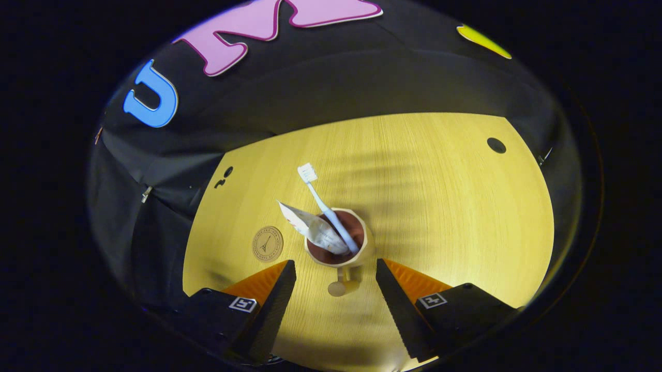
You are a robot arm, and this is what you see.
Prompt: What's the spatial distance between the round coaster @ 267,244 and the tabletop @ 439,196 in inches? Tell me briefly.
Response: That's roughly 14 in.

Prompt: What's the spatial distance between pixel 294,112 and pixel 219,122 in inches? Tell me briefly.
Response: That's roughly 9 in.

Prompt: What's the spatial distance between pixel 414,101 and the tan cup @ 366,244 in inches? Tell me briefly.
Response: That's roughly 14 in.

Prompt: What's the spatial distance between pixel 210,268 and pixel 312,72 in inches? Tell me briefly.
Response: That's roughly 25 in.

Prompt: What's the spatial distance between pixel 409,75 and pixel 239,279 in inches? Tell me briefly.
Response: That's roughly 25 in.

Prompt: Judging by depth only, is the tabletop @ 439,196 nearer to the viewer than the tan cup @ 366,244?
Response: no

